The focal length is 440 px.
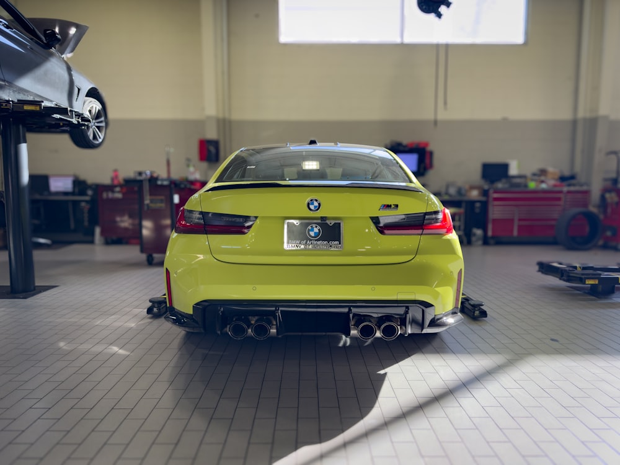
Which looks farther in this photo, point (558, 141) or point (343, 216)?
point (558, 141)

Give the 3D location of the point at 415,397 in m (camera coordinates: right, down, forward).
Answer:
(0.55, 0.85, 2.27)

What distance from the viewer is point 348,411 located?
6.95ft

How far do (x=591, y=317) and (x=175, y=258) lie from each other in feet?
11.5

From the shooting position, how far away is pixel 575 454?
1.76 metres

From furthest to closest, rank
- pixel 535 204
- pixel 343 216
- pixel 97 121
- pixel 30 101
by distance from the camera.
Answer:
1. pixel 535 204
2. pixel 97 121
3. pixel 30 101
4. pixel 343 216

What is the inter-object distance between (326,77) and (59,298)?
6964 millimetres

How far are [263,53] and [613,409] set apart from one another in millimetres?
8909

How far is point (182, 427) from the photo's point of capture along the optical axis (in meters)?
1.98

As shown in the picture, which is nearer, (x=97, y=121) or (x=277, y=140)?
(x=97, y=121)

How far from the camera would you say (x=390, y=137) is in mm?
9477

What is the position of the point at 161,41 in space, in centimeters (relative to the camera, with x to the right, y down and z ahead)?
(-313, -403, 923)

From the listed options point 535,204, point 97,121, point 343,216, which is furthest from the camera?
point 535,204

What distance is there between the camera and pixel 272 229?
224cm

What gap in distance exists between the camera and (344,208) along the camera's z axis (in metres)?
2.26

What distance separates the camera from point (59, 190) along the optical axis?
913 cm

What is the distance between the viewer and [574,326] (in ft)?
11.6

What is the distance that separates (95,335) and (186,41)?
7722mm

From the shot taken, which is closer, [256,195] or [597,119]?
[256,195]

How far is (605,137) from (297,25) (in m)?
6.79

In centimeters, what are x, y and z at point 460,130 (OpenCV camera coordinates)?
(325, -220, 943)

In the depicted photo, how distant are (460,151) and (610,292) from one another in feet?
17.9

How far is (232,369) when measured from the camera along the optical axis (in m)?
2.62
